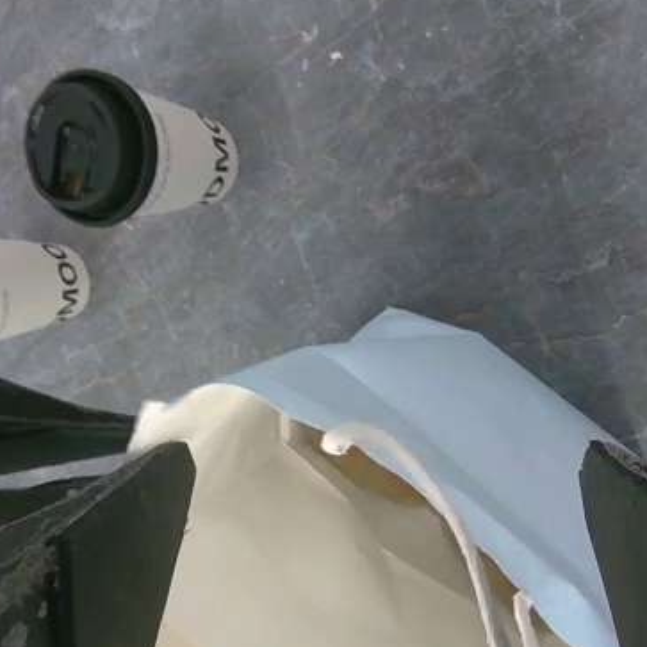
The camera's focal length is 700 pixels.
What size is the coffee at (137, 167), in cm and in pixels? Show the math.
True span ≈ 12.4 cm
Edge pixels: (28, 120), (215, 200)
Span in the image = √((215 - 28)² + (200 - 120)²) = 203 px
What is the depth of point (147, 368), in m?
0.56
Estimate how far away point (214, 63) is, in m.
0.49
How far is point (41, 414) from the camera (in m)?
0.21
